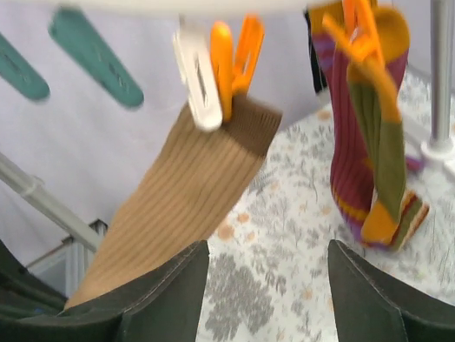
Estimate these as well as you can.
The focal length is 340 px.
Q1. which way does the orange clip located at (x=224, y=69) need to move to get to the grey stand pole located at (x=441, y=70)? left or right?
A1. Right

Q2. Toward which side of the frame must the grey stand pole located at (x=441, y=70) be moved to get to the tan sock located at (x=179, y=197)? Say left or right.
A2. Left

Q3. If a person carried the grey stand pole located at (x=441, y=70) to the tan sock located at (x=179, y=197), would they be moving it farther from the camera or closer to the camera?
A3. Closer

Q4. Hey, can you tell me whether the orange clip located at (x=224, y=69) is closer to the camera or farther from it than the grey stand pole located at (x=441, y=70)?
A4. Closer

Q5. With the orange clip located at (x=224, y=69) as the fixed target, is the tan sock located at (x=179, y=197) moved down or up in the image?
A5. Up

Q6. To bring the tan sock located at (x=179, y=197) over to the grey stand pole located at (x=441, y=70), does the robot need to move it down or up in the image?
A6. Up

